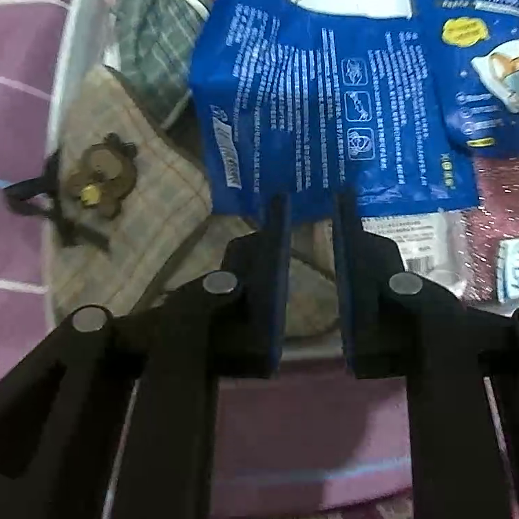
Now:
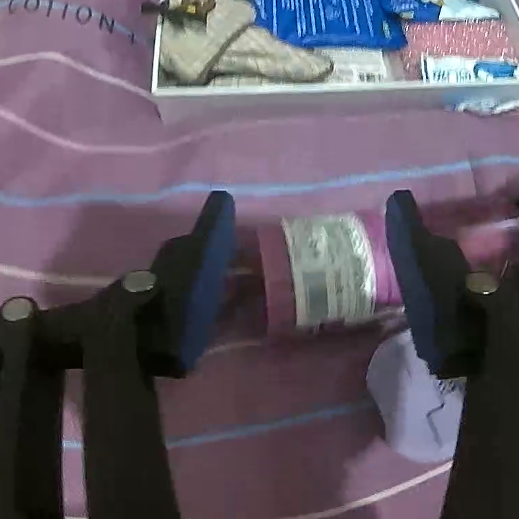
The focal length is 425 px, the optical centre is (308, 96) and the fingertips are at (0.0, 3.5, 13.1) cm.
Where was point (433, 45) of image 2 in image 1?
out of view
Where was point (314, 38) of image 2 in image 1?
[325, 201]
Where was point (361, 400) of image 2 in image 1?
out of view
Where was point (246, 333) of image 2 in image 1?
out of view
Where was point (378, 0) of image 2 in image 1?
[437, 107]
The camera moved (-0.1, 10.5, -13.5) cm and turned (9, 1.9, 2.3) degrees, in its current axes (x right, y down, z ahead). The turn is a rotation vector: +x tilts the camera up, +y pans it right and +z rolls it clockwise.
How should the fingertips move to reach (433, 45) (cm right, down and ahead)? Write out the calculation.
Match in image 1: out of view, so can't triangulate
Estimated depth ~ 29.3 cm
Right of the camera ~ 9.0 cm
Down from the camera ~ -3.7 cm
From the fingertips = (right, down, depth) - fingertips = (9.0, -3.7, 29.3) - (0.0, 3.5, 13.1) = (9.0, -7.2, 16.2) cm
Between the fingers? no
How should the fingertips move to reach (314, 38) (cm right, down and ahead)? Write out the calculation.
Match in image 1: (325, 201)
Lens distortion: small
Corrected for the turn = (325, 201) rotated by (-9, -1.9, -2.3) degrees = (317, 275)
Shift in y = 275 - 38 = 237 px
Pixels from centre = 275 - 96 = 179 px
Depth = (focal length * move down - pixels from centre * move ahead) / shift = (425 * 10.5 - 179 * (-13.5)) / 237 = (4462.5 - (-2416.5)) / 237 = 6879 / 237 = 29.0 cm
Right of the camera = (x - centre x) * depth / focal length = (314 - 308) * 29.0 / 425 = 0.4 cm
Down from the camera = (y - centre y) * depth / focal length = (38 - 96) * 29.0 / 425 = -4.0 cm
From the fingertips = (right, down, depth) - fingertips = (0.4, -4.0, 29.0) - (0.0, 3.5, 13.1) = (0.4, -7.5, 15.9) cm
Between the fingers? no
